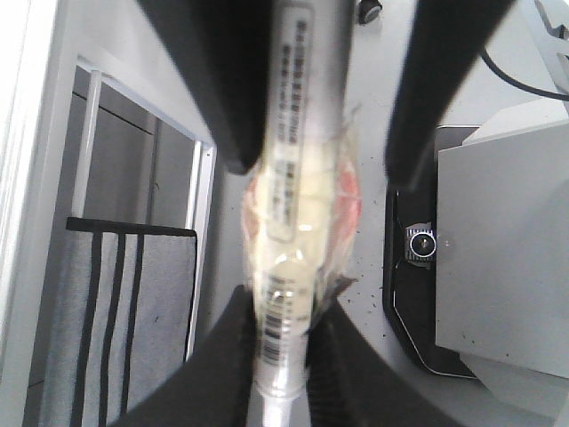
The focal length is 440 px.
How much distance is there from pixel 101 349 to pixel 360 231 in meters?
0.718

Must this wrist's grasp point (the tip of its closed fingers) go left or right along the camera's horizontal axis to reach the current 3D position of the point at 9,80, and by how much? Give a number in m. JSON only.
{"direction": "left", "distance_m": 0.173}

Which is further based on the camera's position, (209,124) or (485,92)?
(485,92)

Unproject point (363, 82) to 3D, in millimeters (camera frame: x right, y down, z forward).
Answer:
(194, -282, 1095)

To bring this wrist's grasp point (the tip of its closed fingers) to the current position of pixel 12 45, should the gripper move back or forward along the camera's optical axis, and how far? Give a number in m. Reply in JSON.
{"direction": "forward", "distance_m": 0.163}

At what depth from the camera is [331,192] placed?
0.282ft

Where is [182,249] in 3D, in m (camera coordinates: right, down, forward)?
(-0.141, 0.074, 0.602)

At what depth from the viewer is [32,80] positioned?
28.4 centimetres

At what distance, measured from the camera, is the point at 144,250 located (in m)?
0.492

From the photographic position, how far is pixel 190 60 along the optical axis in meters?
0.070

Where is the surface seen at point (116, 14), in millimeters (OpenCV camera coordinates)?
(-164, -176, 430)

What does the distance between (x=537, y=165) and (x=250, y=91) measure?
0.580 meters

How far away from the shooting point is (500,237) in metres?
0.630

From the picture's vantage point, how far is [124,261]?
453 mm

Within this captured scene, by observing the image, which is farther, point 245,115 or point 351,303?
point 351,303

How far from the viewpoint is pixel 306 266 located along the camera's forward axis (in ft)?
0.295

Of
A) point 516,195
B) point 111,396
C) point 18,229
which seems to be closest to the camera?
point 18,229

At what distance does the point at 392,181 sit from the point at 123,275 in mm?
425

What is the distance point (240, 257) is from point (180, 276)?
0.486 meters

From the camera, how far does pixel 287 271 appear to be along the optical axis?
0.294ft

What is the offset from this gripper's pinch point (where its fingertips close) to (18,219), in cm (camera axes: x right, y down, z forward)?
(-16.8, -1.8, 16.3)

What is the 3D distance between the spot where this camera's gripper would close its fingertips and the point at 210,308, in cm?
100.8

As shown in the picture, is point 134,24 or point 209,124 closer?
point 209,124

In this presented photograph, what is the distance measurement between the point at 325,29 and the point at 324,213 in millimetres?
34

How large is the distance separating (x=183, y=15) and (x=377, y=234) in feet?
3.312

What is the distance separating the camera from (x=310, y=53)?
0.073 metres

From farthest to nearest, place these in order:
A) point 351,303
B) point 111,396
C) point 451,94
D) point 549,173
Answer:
point 351,303 → point 549,173 → point 111,396 → point 451,94
